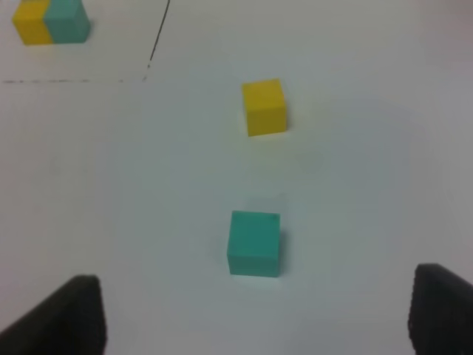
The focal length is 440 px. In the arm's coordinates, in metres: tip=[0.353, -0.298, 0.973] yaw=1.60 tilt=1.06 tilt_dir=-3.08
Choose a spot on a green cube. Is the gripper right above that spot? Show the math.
Green cube: pixel (254, 242)
Going straight down, the gripper lands: below the picture
Error right in the picture ~ 0.002 m
Error up in the picture ~ 0.132 m
Picture right, in the arm's axes = (cos(yaw), sin(yaw)) = (cos(1.60), sin(1.60)) = (-0.029, 1.000)
Picture up, in the arm's axes = (-sin(yaw), cos(yaw)) = (-1.000, -0.029)
Move = error right * picture right + error up * picture up = 0.002 * (-0.029, 1.000) + 0.132 * (-1.000, -0.029) = (-0.132, -0.002) m
Goal = tip + move = (0.353, -0.298) + (-0.132, -0.002) = (0.221, -0.300) m
Length of the move = sqrt((-0.132)**2 + (-0.002)**2) = 0.132 m
Lined up (within 0.02 m)? 0.132 >= 0.02, so no
